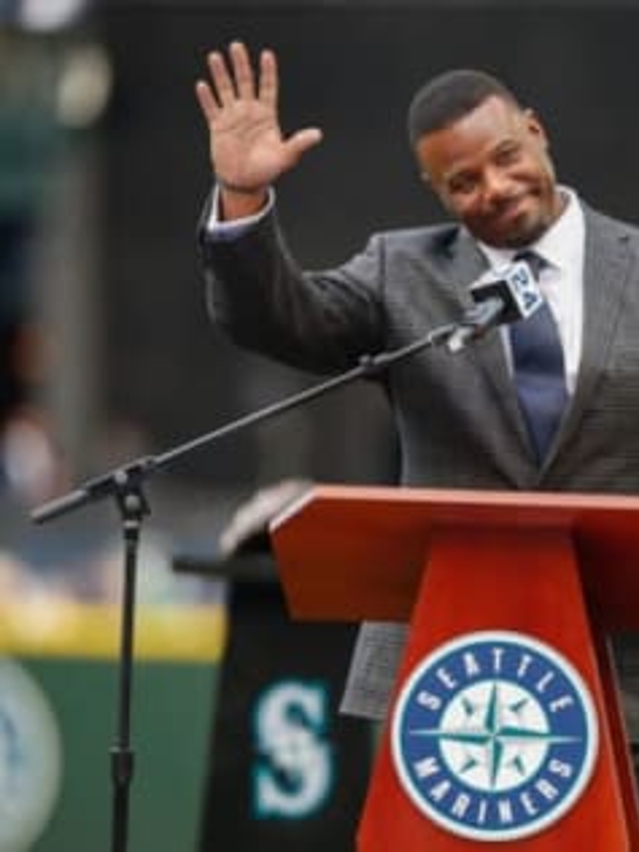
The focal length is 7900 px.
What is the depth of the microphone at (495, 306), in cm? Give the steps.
Opposite edges: (445, 342), (543, 295)
Physical size across the view ≈ 17.2 cm
Size in the image = √((543 - 445)² + (342 - 295)²) = 109 px
Depth = focal length · physical size / size in the image = 7900 · 17.2 / 109 = 1246.6 cm
